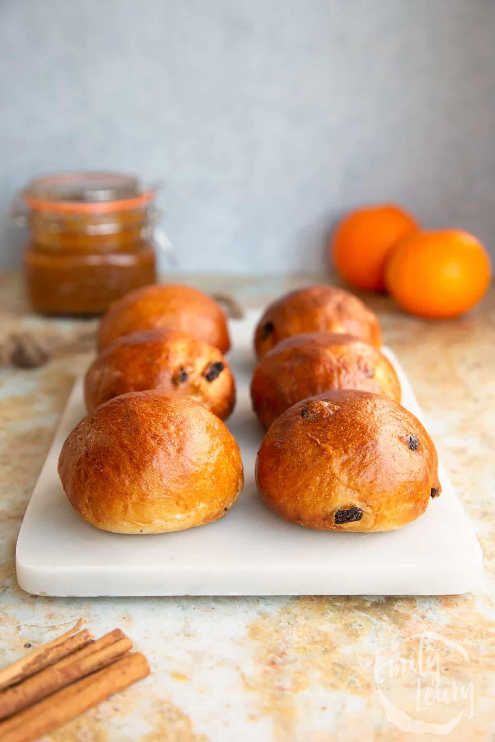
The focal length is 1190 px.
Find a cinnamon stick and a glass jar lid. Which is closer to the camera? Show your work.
Cinnamon stick: pixel (92, 648), depth: about 49.9 cm
Glass jar lid: pixel (86, 193), depth: about 82.4 cm
Compare the depths: 49.9 < 82.4
Closer to the camera: cinnamon stick
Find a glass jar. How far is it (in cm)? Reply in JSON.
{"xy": [87, 240], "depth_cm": 83.2}
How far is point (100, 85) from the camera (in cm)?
90.9
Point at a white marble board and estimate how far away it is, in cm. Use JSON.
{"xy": [243, 535], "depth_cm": 54.7}
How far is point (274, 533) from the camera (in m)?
0.548
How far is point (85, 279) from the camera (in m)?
0.836
